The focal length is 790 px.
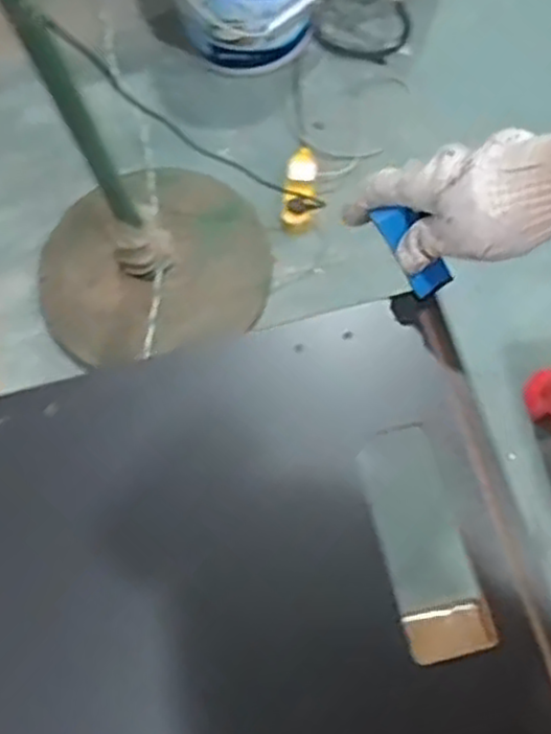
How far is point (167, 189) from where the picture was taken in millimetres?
1460

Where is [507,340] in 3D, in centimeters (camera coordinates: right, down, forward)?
(40.0, -4.7, 137.1)

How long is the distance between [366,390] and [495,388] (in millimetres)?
941

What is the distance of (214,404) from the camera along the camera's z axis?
0.516 metres

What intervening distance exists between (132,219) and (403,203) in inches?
33.63

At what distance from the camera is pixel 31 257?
1.477m

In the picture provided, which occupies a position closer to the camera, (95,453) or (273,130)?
(95,453)

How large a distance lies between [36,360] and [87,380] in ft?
2.995

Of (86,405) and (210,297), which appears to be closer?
(86,405)

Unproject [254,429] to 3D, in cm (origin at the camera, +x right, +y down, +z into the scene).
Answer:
(-1.4, 3.9, 51.0)

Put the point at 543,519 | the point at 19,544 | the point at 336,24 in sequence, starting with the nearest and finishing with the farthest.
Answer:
the point at 19,544
the point at 543,519
the point at 336,24

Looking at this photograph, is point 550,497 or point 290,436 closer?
point 290,436

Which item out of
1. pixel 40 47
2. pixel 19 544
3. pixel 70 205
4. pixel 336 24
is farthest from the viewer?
pixel 336 24

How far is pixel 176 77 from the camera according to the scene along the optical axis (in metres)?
1.618

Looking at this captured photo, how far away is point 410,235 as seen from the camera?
1.533 ft

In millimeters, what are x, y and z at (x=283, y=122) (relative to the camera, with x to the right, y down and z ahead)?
(17, -497, 1573)

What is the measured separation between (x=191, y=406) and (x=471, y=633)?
0.211 meters

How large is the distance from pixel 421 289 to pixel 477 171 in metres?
0.100

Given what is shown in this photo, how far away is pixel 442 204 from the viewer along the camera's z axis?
43.2cm

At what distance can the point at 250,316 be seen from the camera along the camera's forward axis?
1.421m

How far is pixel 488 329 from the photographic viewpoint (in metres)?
1.378

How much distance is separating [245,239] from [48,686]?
43.44 inches

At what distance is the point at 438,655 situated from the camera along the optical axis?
0.442 metres
